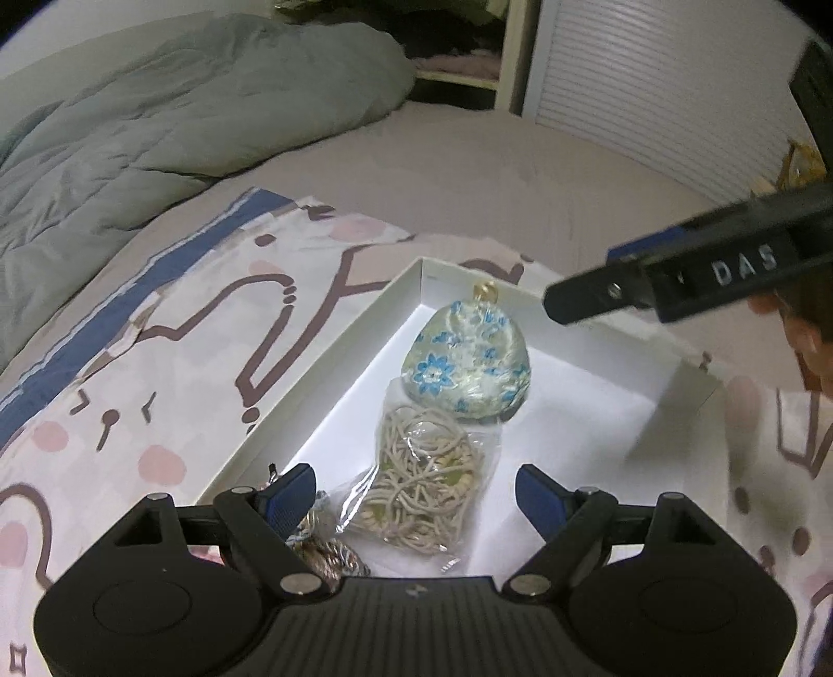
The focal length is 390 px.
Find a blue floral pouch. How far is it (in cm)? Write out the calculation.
Location: (467, 363)
Edges: (410, 397), (521, 332)
Size in the image = √((521 − 410)² + (397 − 332)²) = 129 px
Physical size ≈ 9.1 cm
Depth = focal length × physical size / size in the image = 390 × 9.1 / 129 = 27.5 cm
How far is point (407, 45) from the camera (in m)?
0.842
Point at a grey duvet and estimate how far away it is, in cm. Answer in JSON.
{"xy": [241, 90], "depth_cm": 56.1}
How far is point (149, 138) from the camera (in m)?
0.402
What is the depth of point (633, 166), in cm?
71.9
